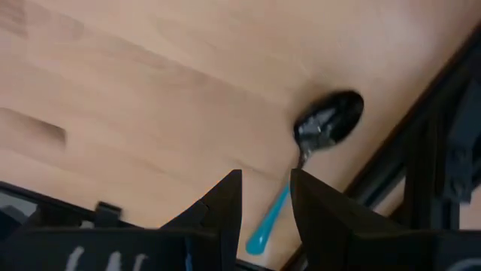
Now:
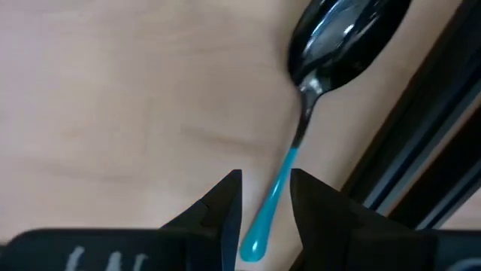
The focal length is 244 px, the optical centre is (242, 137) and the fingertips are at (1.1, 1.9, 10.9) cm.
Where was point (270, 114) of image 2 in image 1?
[279, 157]
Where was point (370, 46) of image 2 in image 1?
[341, 133]
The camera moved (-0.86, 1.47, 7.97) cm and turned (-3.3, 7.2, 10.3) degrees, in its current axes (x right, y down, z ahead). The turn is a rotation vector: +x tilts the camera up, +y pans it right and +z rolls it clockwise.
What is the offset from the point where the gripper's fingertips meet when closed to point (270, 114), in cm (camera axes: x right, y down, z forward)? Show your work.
In image 1: (279, 157)
Lens distortion: small
Without the rotation = (279, 157) rotated by (3.3, -7.2, -10.3) degrees = (250, 139)
Parallax in y = 139 - 114 = 25 px
Pixels from centre = 139 - 137 = 2 px
Depth = (focal length * move down - pixels from centre * move ahead) / parallax = (244 * 1.47 - 2 * 7.97) / 25 = (358.68 - 15.94) / 25 = 342.74 / 25 = 13.7 cm
Right of the camera = (x - centre x) * depth / focal length = (270 - 242) * 13.7 / 244 = 1.6 cm
Down from the camera = (y - centre y) * depth / focal length = (114 - 137) * 13.7 / 244 = -1.3 cm
From the fingertips = (right, down, depth) - fingertips = (1.6, -1.3, 13.7) - (1.1, 1.9, 10.9) = (0.5, -3.2, 2.8) cm
If I closed now, would that point be between the fingertips? no
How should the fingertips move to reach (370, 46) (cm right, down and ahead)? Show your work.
In image 1: (341, 133)
Lens distortion: small
Without the rotation = (341, 133) rotated by (3.3, -7.2, -10.3) degrees = (304, 105)
Parallax in x = 304 - 370 = -66 px
Pixels from centre = 304 - 242 = 62 px
Depth = (focal length * move right - pixels from centre * move ahead) / parallax = (244 * (-0.86) - 62 * 7.97) / (-66) = (-209.84 - 494.14) / (-66) = -703.98 / (-66) = 10.7 cm
Right of the camera = (x - centre x) * depth / focal length = (370 - 242) * 10.7 / 244 = 5.6 cm
Down from the camera = (y - centre y) * depth / focal length = (46 - 137) * 10.7 / 244 = -4.0 cm
From the fingertips = (right, down, depth) - fingertips = (5.6, -4.0, 10.7) - (1.1, 1.9, 10.9) = (4.5, -5.9, -0.2) cm
If I closed now, would that point be between the fingertips? no
